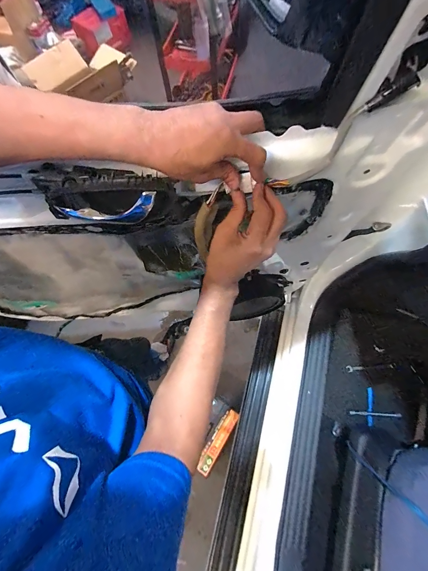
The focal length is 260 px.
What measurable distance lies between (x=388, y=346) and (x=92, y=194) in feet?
2.951

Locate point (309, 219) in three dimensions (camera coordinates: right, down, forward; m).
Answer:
(0.159, -0.110, 0.429)

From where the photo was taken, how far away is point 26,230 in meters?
0.399

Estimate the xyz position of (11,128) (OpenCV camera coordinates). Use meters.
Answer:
(-0.170, -0.132, 0.218)

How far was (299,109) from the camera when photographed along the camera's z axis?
30.9 cm

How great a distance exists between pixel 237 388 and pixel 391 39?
127.9 centimetres

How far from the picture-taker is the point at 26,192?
33.1cm

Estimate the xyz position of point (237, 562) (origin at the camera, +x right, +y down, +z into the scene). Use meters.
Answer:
(0.067, 0.791, 0.740)

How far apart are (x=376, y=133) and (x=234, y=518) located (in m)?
1.037

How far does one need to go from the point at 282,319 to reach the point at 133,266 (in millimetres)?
663

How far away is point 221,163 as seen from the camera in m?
0.299

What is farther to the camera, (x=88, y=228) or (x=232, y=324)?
(x=232, y=324)

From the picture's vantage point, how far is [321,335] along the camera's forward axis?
2.858 ft

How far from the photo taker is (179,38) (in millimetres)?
1447

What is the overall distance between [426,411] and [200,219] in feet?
2.861

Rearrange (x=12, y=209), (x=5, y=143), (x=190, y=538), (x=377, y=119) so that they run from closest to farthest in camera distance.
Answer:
1. (x=5, y=143)
2. (x=377, y=119)
3. (x=12, y=209)
4. (x=190, y=538)

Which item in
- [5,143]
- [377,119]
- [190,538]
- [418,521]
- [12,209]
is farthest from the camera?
[190,538]

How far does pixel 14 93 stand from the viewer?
21.7cm

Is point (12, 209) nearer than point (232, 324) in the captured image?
Yes

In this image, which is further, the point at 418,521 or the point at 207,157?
the point at 418,521

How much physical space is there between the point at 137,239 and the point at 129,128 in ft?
0.712

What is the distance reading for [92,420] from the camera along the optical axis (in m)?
0.321

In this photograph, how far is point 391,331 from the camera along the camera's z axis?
81.1 cm
